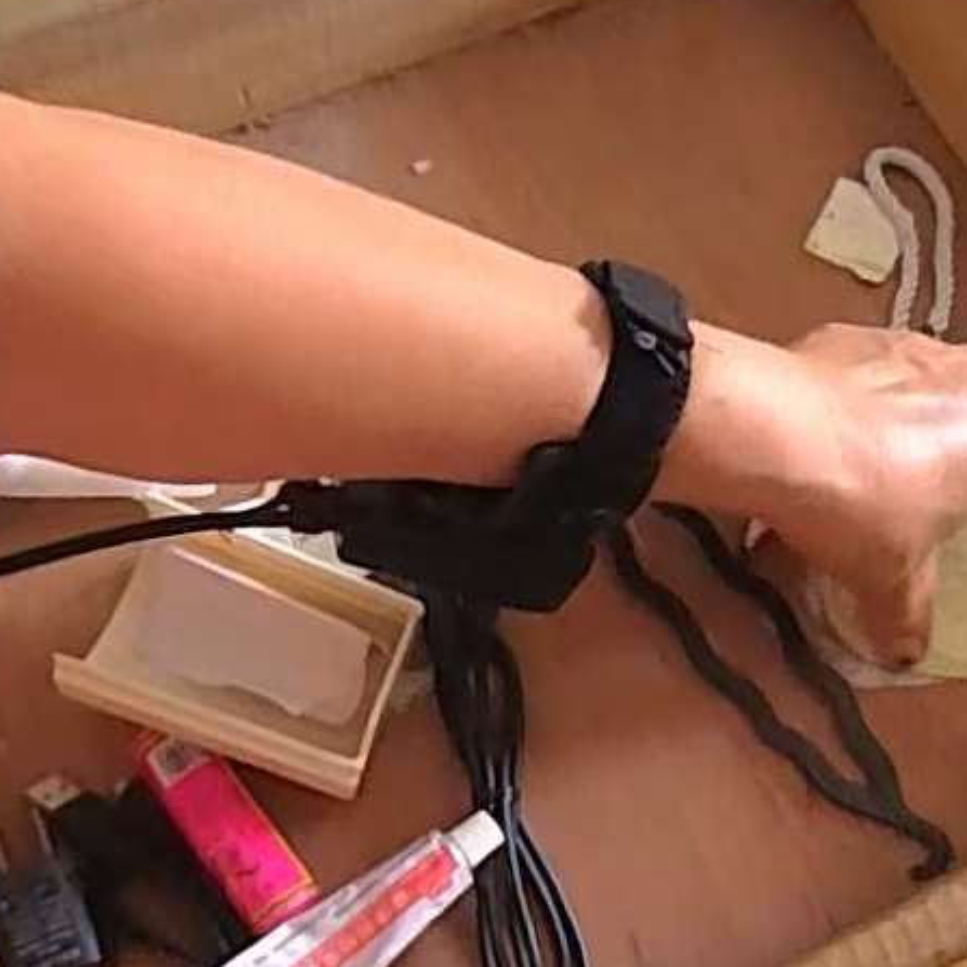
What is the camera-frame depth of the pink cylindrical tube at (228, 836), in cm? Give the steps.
Opposite edges: (147, 735), (287, 921)
Actual span across the view ≈ 6.9 cm
Apparent span = sqrt((287 - 147)^2 + (921 - 735)^2) = 233 px
Focal length ≈ 1270 px
Distance = focal length * actual span / apparent span = 1270 * 6.9 / 233 = 37.6 cm
